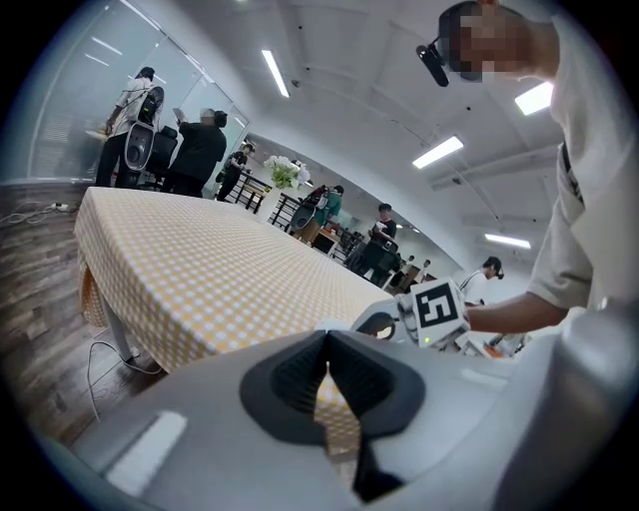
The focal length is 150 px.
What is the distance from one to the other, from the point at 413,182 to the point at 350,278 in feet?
13.05

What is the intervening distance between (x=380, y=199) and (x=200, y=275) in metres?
3.96

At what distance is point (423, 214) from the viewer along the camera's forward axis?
11.636 feet

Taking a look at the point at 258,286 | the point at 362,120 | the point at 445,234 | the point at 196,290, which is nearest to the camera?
the point at 196,290

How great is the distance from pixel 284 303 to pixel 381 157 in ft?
13.83

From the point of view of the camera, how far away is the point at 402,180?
11.091 ft

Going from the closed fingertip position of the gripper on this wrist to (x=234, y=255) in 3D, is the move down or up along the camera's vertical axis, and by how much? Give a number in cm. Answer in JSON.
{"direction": "up", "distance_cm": 4.9}

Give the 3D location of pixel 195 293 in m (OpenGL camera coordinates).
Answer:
(-0.192, -0.060, -0.183)

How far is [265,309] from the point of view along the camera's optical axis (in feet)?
0.81

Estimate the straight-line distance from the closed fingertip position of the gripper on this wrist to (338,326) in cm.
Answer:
23.3

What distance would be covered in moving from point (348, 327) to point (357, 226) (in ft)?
15.88

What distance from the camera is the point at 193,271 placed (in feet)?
0.70

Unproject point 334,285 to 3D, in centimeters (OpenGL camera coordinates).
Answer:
(4.5, -11.8, -55.1)

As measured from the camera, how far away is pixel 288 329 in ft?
0.77

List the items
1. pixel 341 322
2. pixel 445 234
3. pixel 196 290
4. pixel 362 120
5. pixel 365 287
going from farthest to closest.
pixel 445 234, pixel 362 120, pixel 365 287, pixel 341 322, pixel 196 290

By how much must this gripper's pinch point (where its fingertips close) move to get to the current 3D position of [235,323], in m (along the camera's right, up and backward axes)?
(-0.133, -0.046, -0.077)

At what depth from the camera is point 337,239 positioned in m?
2.92

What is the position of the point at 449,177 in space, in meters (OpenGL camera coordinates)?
(3.019, 1.840, -2.723)

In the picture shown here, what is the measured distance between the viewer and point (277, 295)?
11.96 inches

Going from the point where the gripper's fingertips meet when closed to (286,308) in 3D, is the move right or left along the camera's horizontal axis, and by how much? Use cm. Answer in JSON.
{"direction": "left", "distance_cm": 8.0}

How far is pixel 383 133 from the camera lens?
291.1 cm

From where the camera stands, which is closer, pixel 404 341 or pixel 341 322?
pixel 404 341

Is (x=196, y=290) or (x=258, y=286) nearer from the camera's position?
(x=196, y=290)

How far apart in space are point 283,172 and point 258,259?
50.0 cm

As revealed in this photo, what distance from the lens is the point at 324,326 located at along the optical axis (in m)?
0.29

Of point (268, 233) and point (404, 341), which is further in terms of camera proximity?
point (268, 233)

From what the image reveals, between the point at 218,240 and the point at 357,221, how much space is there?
15.962 ft
